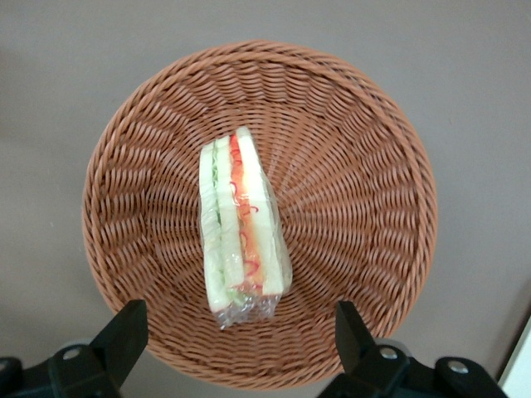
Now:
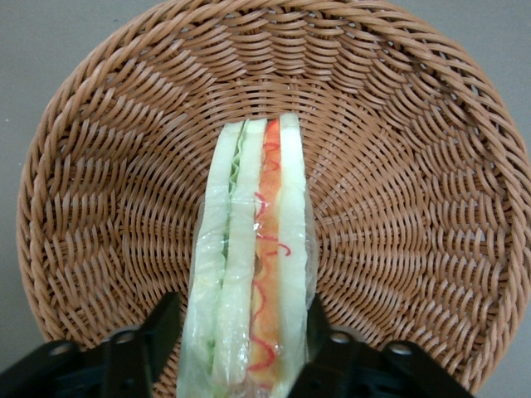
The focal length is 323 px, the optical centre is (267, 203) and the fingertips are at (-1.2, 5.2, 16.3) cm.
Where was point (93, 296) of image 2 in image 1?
[145, 290]
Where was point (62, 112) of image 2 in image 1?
[98, 167]
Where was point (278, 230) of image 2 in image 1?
[248, 199]
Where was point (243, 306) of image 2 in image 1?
[236, 246]
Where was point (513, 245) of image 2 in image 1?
[418, 197]
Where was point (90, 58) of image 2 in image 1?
[107, 129]
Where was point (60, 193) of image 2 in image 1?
[108, 222]
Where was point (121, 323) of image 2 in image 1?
[170, 307]
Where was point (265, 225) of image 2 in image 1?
[240, 199]
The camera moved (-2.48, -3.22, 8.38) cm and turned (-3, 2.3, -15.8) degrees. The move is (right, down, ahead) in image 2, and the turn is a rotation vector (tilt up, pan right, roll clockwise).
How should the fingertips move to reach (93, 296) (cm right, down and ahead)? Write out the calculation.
Match in image 1: (145, 290)
Lens distortion: small
Corrected for the turn = (145, 290) rotated by (3, -2.3, 15.8) degrees = (114, 235)
Shift in y = 235 - 296 = -61 px
Pixels from centre = 235 - 203 = 32 px
Depth = (focal length * move down - pixels from centre * move ahead) / shift = (323 * (-3.22) - 32 * 8.38) / (-61) = (-1040.06 - 268.16) / (-61) = -1308.22 / (-61) = 21.4 cm
Right of the camera ≈ -11.6 cm
Down from the camera ≈ 6.3 cm
From the fingertips = (right, down, depth) - fingertips = (-11.6, 6.3, 21.4) - (-1.2, 5.2, 16.3) = (-10.4, 1.1, 5.1) cm
Between the fingers? no
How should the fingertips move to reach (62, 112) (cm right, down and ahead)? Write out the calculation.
Match in image 1: (98, 167)
Lens distortion: small
Corrected for the turn = (98, 167) rotated by (3, -2.3, 15.8) degrees = (99, 101)
Shift in x = 99 - 62 = 37 px
Pixels from centre = 99 - 267 = -168 px
Depth = (focal length * move right - pixels from centre * move ahead) / shift = (323 * (-2.48) - (-168) * 8.38) / 37 = (-801.04 - (-1407.84)) / 37 = 606.8 / 37 = 16.4 cm
Right of the camera = (x - centre x) * depth / focal length = (62 - 267) * 16.4 / 323 = -10.4 cm
Down from the camera = (y - centre y) * depth / focal length = (112 - 203) * 16.4 / 323 = -4.6 cm
From the fingertips = (right, down, depth) - fingertips = (-10.4, -4.6, 16.4) - (-1.2, 5.2, 16.3) = (-9.2, -9.8, 0.1) cm
Between the fingers? no
